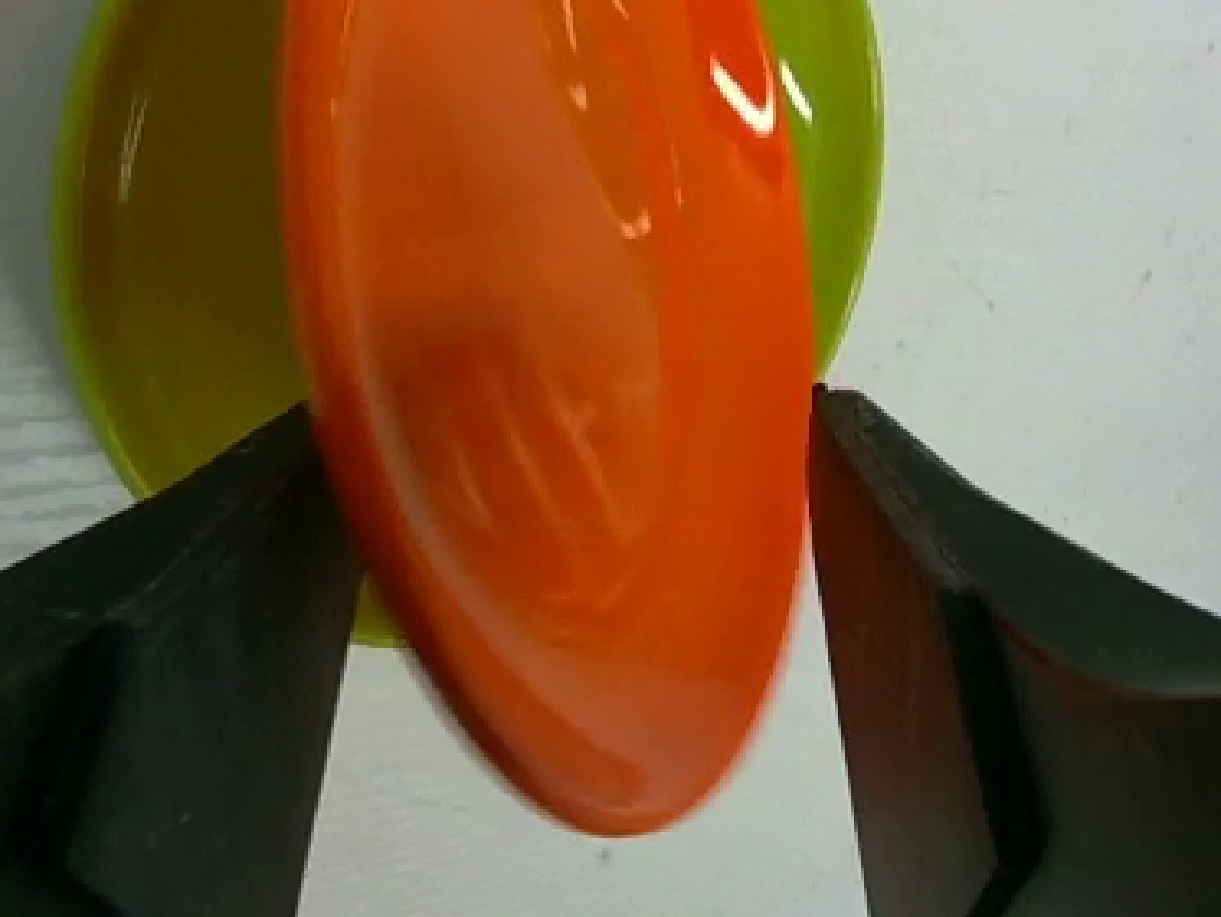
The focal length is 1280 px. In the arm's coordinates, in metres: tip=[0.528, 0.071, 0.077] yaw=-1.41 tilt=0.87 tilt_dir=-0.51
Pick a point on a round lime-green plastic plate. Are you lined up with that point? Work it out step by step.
Round lime-green plastic plate: at (165, 188)
Spot straight below the gripper: (547, 394)
Offset right in the picture ~ -0.029 m
Offset up in the picture ~ 0.021 m
Picture right, in the arm's axes = (cos(yaw), sin(yaw)) = (cos(-1.41), sin(-1.41)) = (0.160, -0.987)
Picture up, in the arm's axes = (-sin(yaw), cos(yaw)) = (0.987, 0.160)
Move = offset right * picture right + offset up * picture up = -0.029 * (0.160, -0.987) + 0.021 * (0.987, 0.160) = (0.016, 0.032) m
Goal = tip + move = (0.528, 0.071) + (0.016, 0.032) = (0.544, 0.103) m
Length of the move = sqrt(0.016**2 + 0.032**2) = 0.036 m
Lined up (within 0.02 m)? 0.036 >= 0.02, so no
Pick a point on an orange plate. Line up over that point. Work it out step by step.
Orange plate: at (538, 165)
Spot straight below the gripper: (547, 394)
Offset right in the picture ~ 0.005 m
Offset up in the picture ~ 0.026 m
Picture right, in the arm's axes = (cos(yaw), sin(yaw)) = (cos(-1.41), sin(-1.41)) = (0.160, -0.987)
Picture up, in the arm's axes = (-sin(yaw), cos(yaw)) = (0.987, 0.160)
Move = offset right * picture right + offset up * picture up = 0.005 * (0.160, -0.987) + 0.026 * (0.987, 0.160) = (0.026, -0.001) m
Goal = tip + move = (0.528, 0.071) + (0.026, -0.001) = (0.554, 0.070) m
Length of the move = sqrt(0.026**2 + (-0.001)**2) = 0.026 m
Lined up to begin with (within 0.02 m)? 0.026 >= 0.02, so no
